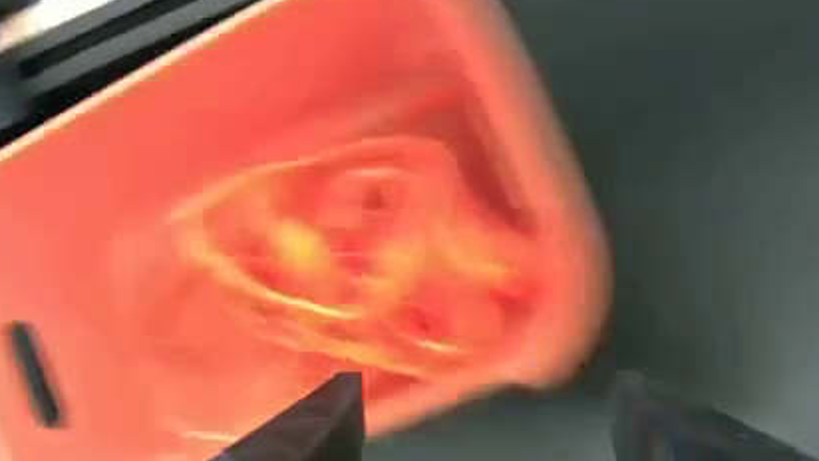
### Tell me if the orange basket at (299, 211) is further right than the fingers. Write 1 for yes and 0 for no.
0

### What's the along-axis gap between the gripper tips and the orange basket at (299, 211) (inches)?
Approximately 3.2 inches.

